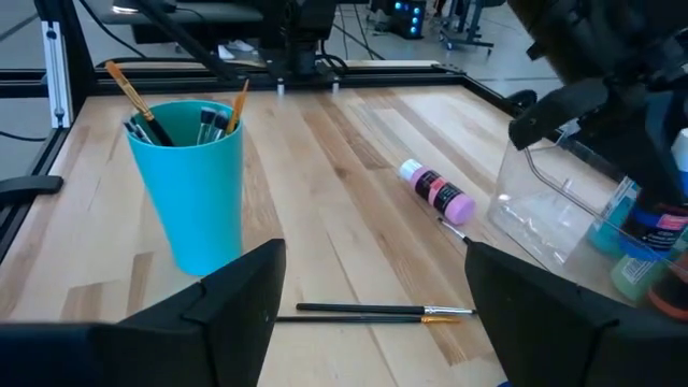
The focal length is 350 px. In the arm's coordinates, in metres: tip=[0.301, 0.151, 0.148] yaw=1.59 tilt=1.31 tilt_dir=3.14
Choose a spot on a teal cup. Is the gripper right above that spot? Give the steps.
Teal cup: at (189, 171)
Where the gripper would land: below the picture
Offset right in the picture ≈ -0.110 m
Offset up in the picture ≈ 0.119 m
Picture right, in the arm's axes = (cos(yaw), sin(yaw)) = (cos(1.59), sin(1.59)) = (-0.019, 1.000)
Picture up, in the arm's axes = (-sin(yaw), cos(yaw)) = (-1.000, -0.019)
Move = offset right · picture right + offset up · picture up = -0.110 · (-0.019, 1.000) + 0.119 · (-1.000, -0.019) = (-0.117, -0.112) m
Goal = tip + move = (0.301, 0.151) + (-0.117, -0.112) = (0.184, 0.039) m
Distance to move = √((-0.117)² + (-0.112)²) = 0.162 m
Lined up (within 0.02 m)? 0.162 ≥ 0.02, so no
